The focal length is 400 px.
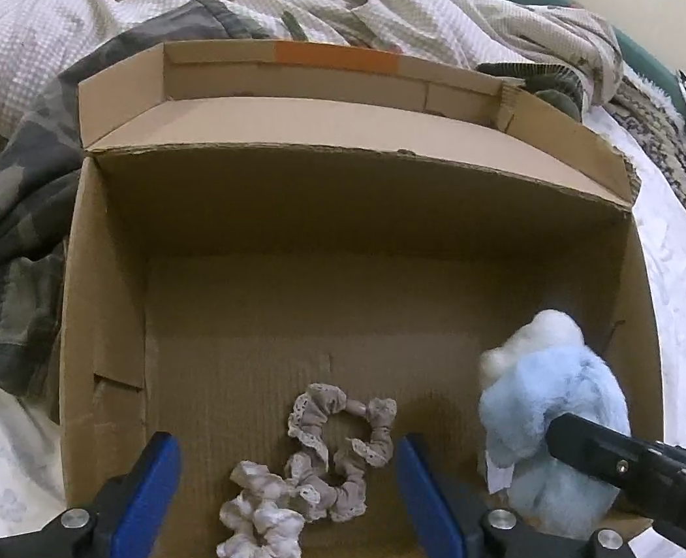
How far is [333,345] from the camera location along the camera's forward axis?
0.759 feet

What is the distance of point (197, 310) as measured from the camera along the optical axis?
0.719ft

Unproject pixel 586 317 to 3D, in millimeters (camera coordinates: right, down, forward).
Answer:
(164, 20, 233)

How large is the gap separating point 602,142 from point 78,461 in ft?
1.072

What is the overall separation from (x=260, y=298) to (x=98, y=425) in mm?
123

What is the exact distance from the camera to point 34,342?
0.539ft

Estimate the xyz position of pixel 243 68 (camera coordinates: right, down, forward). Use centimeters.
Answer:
(-7.0, -16.5, 27.5)

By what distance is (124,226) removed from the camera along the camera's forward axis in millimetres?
171

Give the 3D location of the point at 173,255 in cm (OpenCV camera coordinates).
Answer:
(-10.0, -1.6, 22.4)

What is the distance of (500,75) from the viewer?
32.9cm

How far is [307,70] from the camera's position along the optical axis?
28.8 centimetres

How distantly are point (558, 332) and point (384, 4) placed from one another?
1.320ft

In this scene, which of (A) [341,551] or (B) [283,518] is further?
(A) [341,551]

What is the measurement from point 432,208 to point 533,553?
0.538 ft

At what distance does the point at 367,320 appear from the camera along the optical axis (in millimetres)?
242

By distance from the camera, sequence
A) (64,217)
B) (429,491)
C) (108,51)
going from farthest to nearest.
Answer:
(108,51), (64,217), (429,491)

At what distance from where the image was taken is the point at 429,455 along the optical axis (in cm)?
10.2

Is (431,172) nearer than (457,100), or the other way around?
(431,172)

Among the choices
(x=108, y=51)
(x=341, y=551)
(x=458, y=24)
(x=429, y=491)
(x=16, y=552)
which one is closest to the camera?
(x=16, y=552)

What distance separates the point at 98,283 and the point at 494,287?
9.65 inches

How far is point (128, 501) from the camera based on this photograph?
6.9cm

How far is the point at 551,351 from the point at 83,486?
196 millimetres

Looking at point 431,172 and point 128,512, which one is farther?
point 431,172
